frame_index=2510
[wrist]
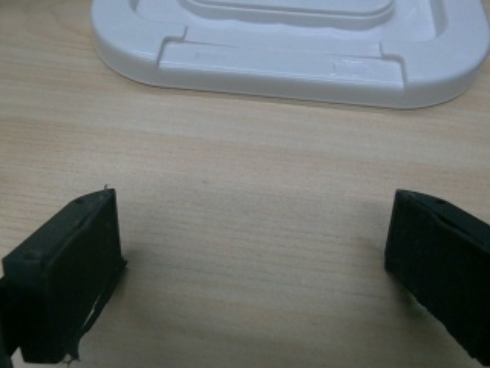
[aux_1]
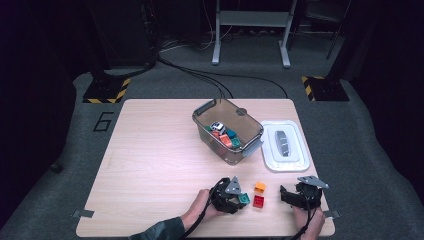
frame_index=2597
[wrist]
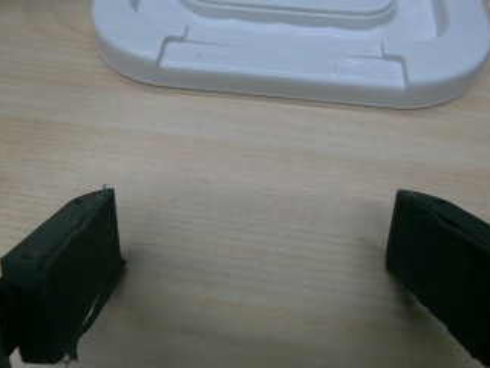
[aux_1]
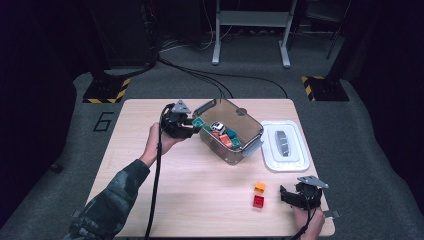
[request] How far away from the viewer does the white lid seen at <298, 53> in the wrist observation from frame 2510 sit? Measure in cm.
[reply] In camera coordinates, the white lid seen at <298, 53> in the wrist observation from frame 2510 has a depth of 13.0 cm.
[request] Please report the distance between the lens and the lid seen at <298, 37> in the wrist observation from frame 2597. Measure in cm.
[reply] The range from the camera to the lid seen at <298, 37> in the wrist observation from frame 2597 is 14.4 cm.
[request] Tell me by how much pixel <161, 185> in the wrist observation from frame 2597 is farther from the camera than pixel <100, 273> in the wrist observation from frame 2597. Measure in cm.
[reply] Subtracting the depth of pixel <100, 273> in the wrist observation from frame 2597 from that of pixel <161, 185> in the wrist observation from frame 2597 gives 3.8 cm.
